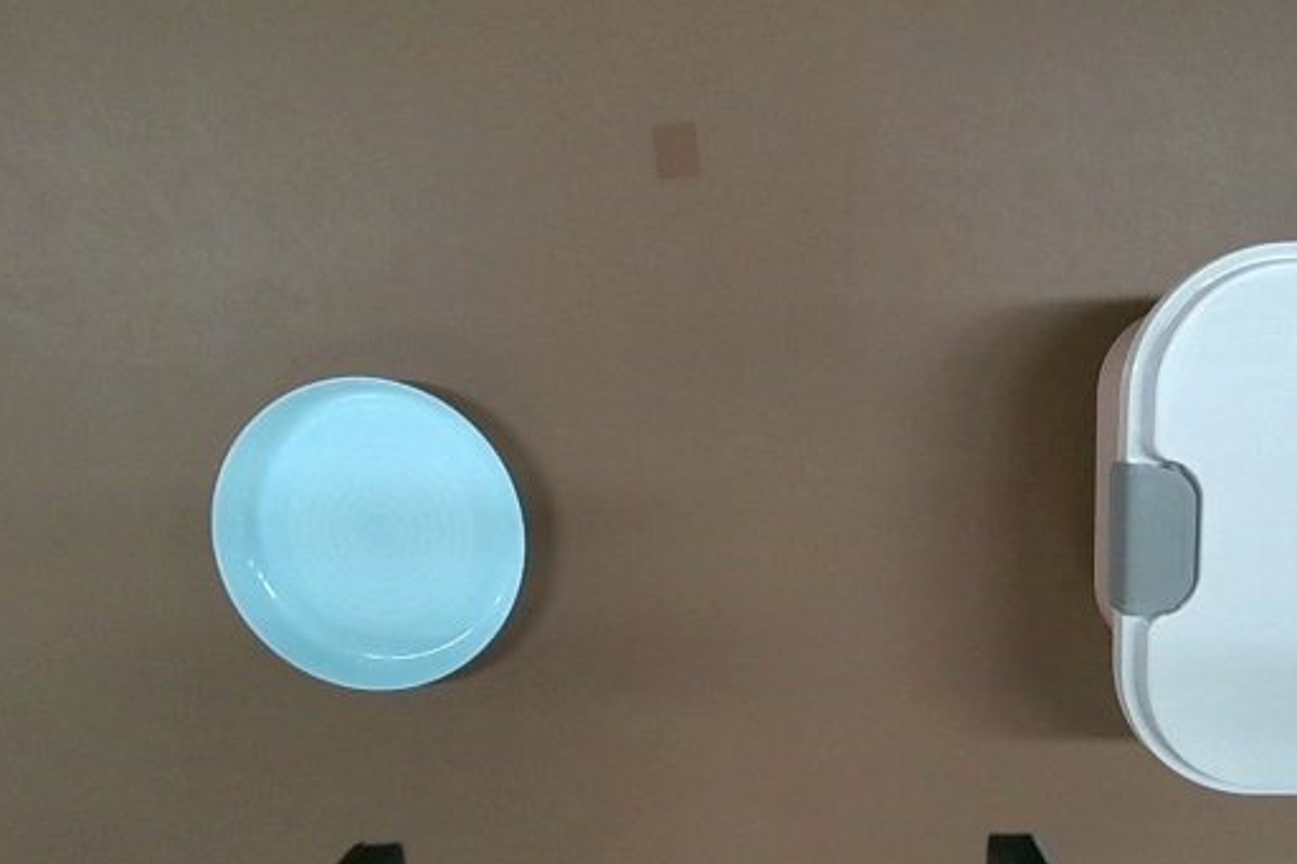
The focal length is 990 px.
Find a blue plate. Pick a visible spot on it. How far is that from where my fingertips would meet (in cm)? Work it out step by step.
Where the fingertips would meet: pixel (703, 858), depth ~ 16.4 cm
Blue plate: pixel (366, 508), depth ~ 57.9 cm
Forward = object depth - fingertip depth = 57.9 - 16.4 = 41.5 cm
Right of the fingertips ~ -22.6 cm
Down from the fingertips ~ -5.0 cm
Distance = sqrt(forward**2 + right**2 + down**2) = sqrt(41.5**2 + (-22.6)**2 + (-5.0)**2) = 47.5 cm
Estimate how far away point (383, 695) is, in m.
0.602
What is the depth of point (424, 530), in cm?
57.9
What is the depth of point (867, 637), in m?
0.577
